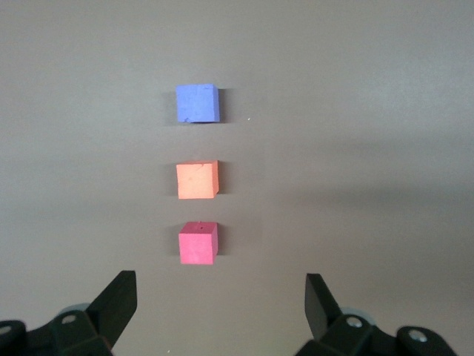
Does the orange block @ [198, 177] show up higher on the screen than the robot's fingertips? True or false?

True.

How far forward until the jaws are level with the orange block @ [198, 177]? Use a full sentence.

The orange block @ [198, 177] lies ahead of the gripper tips, along the gripper axis, by 329 mm.

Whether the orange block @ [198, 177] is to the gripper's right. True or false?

false

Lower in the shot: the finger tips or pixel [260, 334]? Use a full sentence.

Pixel [260, 334] is lower in the shot.

